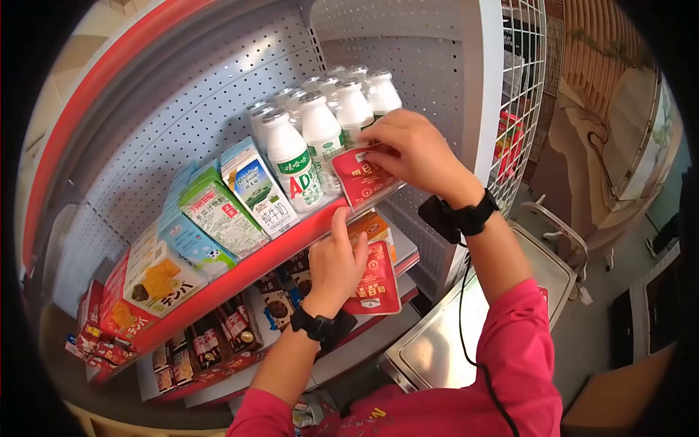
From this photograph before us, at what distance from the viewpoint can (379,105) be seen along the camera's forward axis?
0.268 meters

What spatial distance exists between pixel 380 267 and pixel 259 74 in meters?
0.455

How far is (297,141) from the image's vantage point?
0.796 feet

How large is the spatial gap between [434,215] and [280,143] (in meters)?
0.209

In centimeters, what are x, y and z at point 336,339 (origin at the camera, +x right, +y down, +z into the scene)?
(-3.2, 17.8, 31.1)

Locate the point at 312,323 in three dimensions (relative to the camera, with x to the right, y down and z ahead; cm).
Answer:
(-5.7, 12.8, 26.7)

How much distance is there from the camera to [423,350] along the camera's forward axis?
1.471 m

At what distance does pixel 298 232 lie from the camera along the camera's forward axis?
1.015ft

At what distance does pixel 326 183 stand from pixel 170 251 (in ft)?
0.790

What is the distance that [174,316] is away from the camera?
0.263 metres

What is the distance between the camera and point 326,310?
281mm

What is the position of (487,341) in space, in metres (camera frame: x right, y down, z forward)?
(0.174, 0.155, 0.230)

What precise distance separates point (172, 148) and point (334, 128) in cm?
39.2

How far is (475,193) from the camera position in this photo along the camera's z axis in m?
0.224

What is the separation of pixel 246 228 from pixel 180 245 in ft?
0.311

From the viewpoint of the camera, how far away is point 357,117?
0.835ft

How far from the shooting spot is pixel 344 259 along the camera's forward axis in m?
0.287
